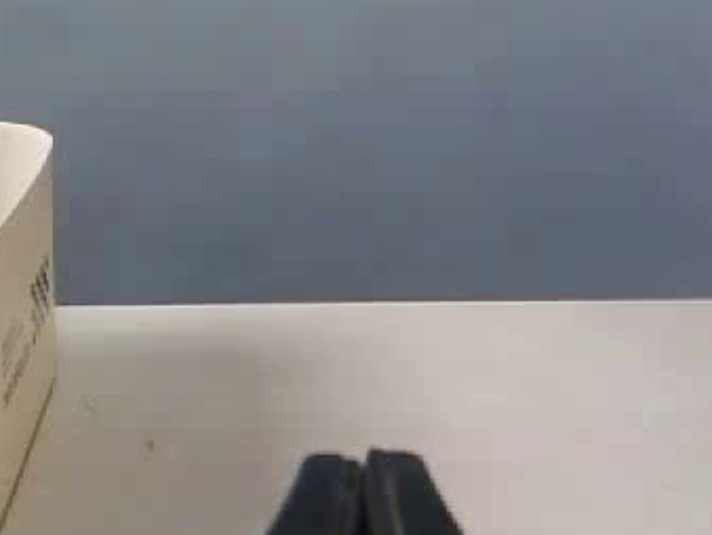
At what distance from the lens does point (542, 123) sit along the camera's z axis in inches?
38.41

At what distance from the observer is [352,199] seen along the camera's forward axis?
0.988 metres

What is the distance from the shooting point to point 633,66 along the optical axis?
96.2cm

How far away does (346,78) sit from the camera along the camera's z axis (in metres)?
0.941

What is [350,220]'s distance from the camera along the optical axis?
99.7 cm

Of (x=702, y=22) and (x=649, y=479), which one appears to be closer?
(x=649, y=479)

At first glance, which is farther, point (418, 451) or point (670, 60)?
point (670, 60)

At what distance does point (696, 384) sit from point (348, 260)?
1.516 feet

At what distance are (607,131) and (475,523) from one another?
0.588 m

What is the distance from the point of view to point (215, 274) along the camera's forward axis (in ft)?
3.312

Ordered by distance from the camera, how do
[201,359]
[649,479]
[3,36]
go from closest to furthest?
[649,479], [201,359], [3,36]

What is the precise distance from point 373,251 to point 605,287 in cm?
24.3

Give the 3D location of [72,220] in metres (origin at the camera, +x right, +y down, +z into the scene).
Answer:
(-0.265, -0.044, 0.976)

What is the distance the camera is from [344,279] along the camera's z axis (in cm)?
102.2

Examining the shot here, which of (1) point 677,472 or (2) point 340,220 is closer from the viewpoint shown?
(1) point 677,472

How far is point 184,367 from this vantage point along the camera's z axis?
61.9 cm

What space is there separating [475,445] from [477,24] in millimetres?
499

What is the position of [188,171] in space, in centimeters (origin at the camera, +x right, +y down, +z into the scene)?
(-15.6, -8.9, 96.5)

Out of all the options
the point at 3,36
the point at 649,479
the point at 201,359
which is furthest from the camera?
the point at 3,36

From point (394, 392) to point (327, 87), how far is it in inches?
16.70

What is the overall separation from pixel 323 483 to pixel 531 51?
883 millimetres

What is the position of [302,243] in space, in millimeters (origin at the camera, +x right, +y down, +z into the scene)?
(-52, -24, 1003)

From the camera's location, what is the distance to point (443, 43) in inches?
36.81
